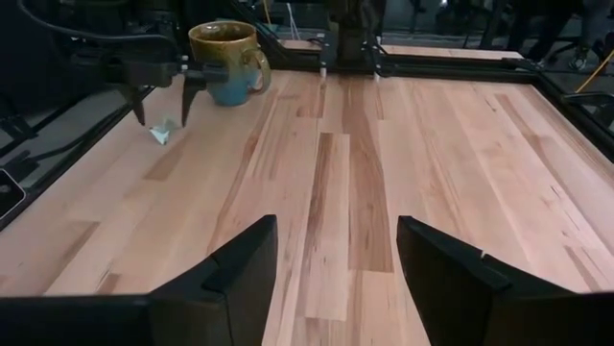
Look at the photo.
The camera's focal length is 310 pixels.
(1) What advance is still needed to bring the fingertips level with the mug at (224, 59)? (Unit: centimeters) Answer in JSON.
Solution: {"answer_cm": 37.7}
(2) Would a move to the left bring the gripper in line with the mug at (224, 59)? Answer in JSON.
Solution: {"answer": true}
